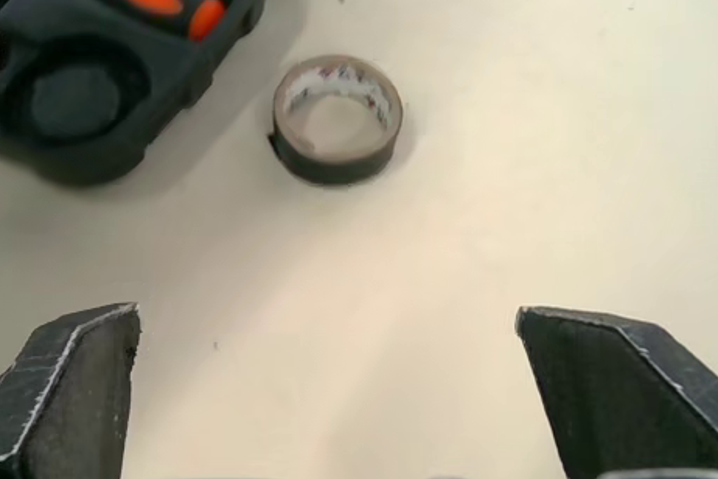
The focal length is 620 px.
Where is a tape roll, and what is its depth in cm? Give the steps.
Position in the image: (336, 118)
Edge pixels: (272, 119), (403, 119)
Size in pixels = 403 - 272 = 131 px
True size: about 5.0 cm
Depth = focal length * true size / size in pixels = 620 * 5.0 / 131 = 23.7 cm
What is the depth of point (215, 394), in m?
0.211
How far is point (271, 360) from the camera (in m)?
0.216
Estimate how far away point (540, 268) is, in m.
0.230
